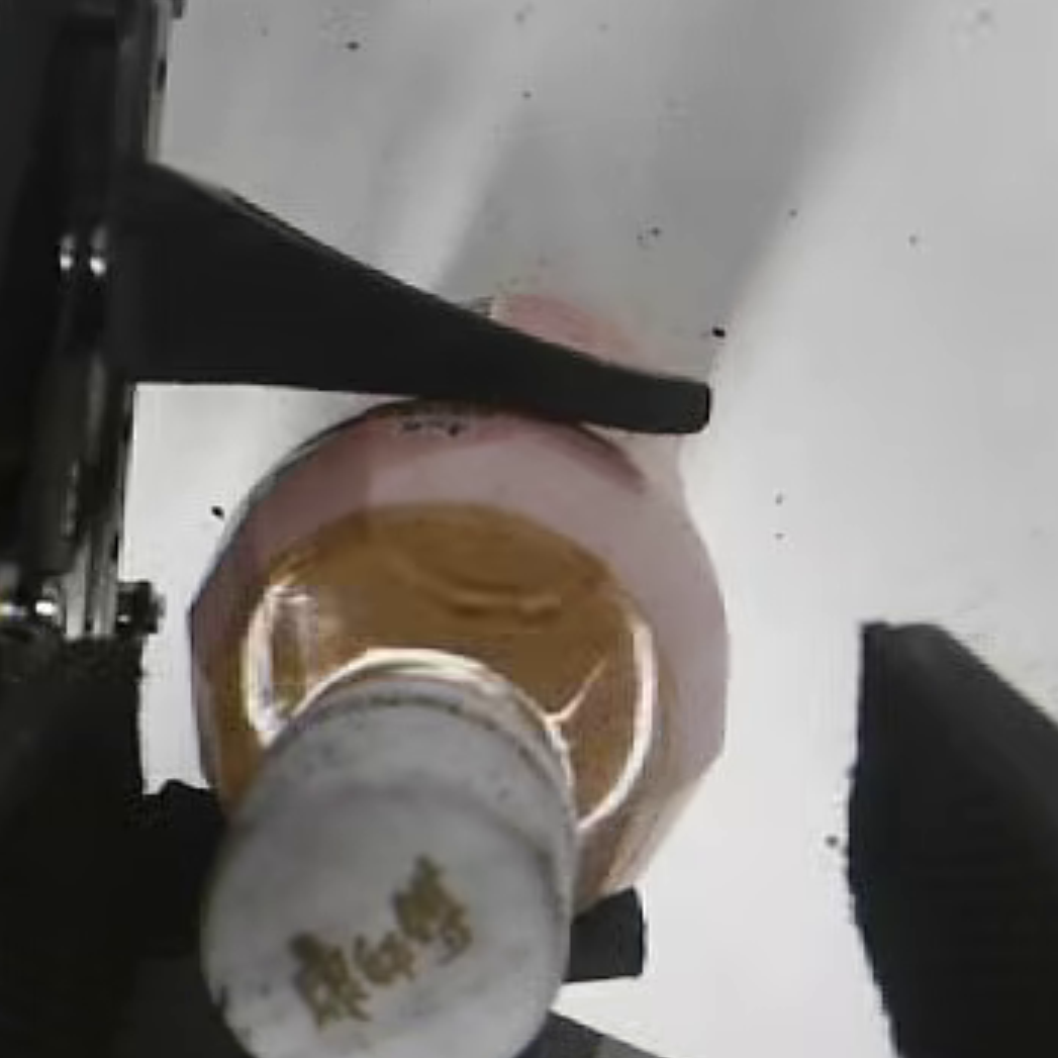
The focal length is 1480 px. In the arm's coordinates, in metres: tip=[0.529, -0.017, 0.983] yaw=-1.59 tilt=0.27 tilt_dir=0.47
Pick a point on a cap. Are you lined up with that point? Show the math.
Cap: pixel (395, 895)
Spot straight below the gripper: (512, 719)
Gap right in the picture ≈ -0.009 m
Gap up in the picture ≈ -0.010 m
Picture right, in the arm's axes = (cos(yaw), sin(yaw)) = (cos(-1.59), sin(-1.59)) = (-0.019, -1.000)
Picture up, in the arm's axes = (-sin(yaw), cos(yaw)) = (1.000, -0.019)
Move = gap right × picture right + gap up × picture up = -0.009 × (-0.019, -1.000) + (-0.010) × (1.000, -0.019) = (-0.010, 0.009) m
Target = tip + move = (0.529, -0.017) + (-0.010, 0.009) = (0.519, -0.008) m
Distance to move = √((-0.010)² + 0.009²) = 0.013 m
Lined up (within 0.02 m)? 0.013 < 0.02, so yes
